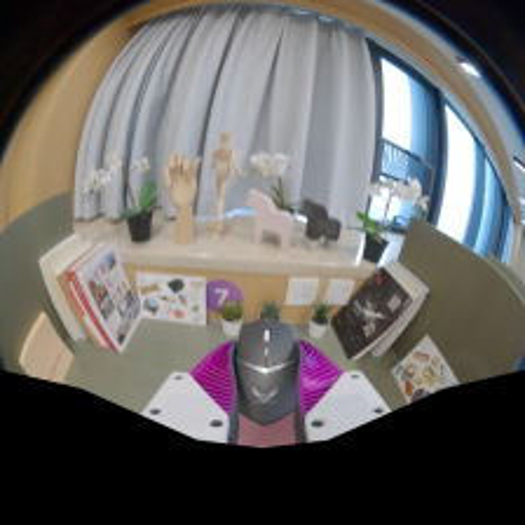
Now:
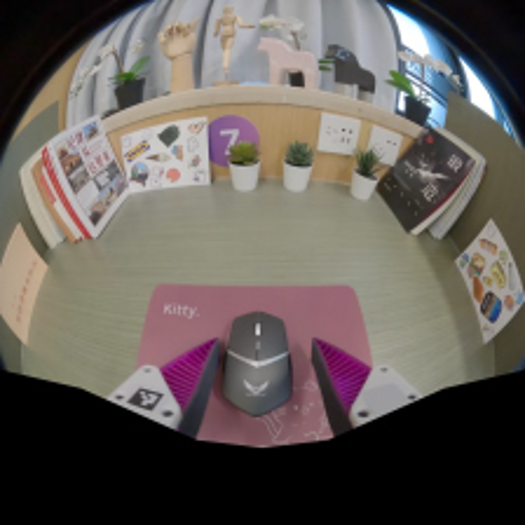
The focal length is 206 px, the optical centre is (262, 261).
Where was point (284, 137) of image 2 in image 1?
[261, 296]
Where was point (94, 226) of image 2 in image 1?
[120, 344]
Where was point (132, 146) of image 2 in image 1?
[145, 284]
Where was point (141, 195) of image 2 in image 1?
[152, 321]
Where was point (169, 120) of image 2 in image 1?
[176, 273]
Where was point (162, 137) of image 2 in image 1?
[170, 285]
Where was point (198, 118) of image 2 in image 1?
[198, 277]
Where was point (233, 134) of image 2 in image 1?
[224, 293]
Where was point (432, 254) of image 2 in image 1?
[368, 372]
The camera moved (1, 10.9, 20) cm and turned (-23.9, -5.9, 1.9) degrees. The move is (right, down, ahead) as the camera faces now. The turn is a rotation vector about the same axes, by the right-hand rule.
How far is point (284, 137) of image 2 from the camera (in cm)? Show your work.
In image 1: (261, 296)
Lens distortion: too large to triangulate
Depth by eye: about 35.8 cm
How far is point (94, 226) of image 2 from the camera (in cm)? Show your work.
In image 1: (120, 344)
Lens distortion: too large to triangulate
Depth by eye: about 29.4 cm
